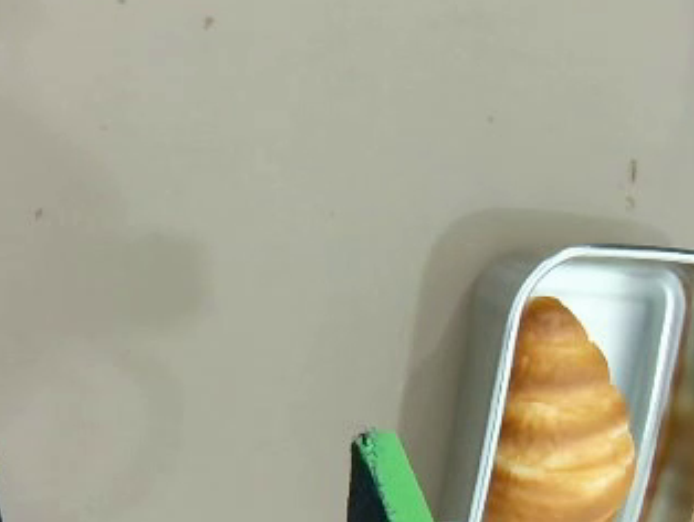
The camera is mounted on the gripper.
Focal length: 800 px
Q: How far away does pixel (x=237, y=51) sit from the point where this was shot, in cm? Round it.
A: Pixel (x=237, y=51) sits about 30 centimetres away.
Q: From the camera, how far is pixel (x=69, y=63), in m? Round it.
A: I'd say 0.28 metres.
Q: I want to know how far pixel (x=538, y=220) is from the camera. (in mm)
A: 334 millimetres, roughly.
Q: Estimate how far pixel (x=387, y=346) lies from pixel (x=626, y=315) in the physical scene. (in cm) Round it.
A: Close to 11 centimetres.
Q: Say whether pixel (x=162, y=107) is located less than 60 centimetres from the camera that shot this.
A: Yes
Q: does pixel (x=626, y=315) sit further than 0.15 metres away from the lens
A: Yes
